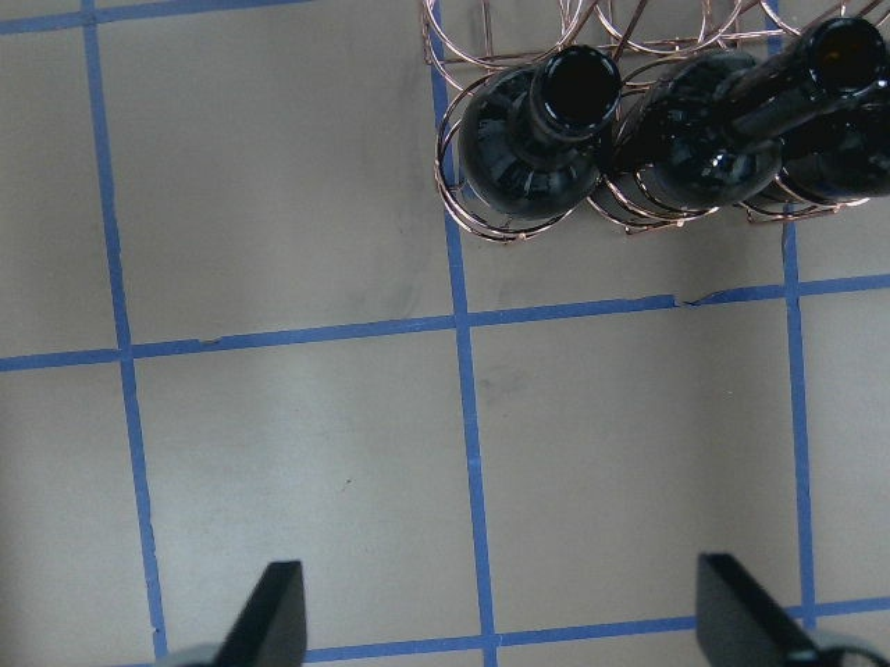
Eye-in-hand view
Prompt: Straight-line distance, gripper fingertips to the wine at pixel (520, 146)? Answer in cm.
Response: approx. 16.9 centimetres

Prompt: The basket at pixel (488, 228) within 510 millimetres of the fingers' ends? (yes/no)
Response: yes

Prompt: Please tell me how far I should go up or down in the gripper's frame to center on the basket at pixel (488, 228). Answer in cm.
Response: up 10.5 centimetres

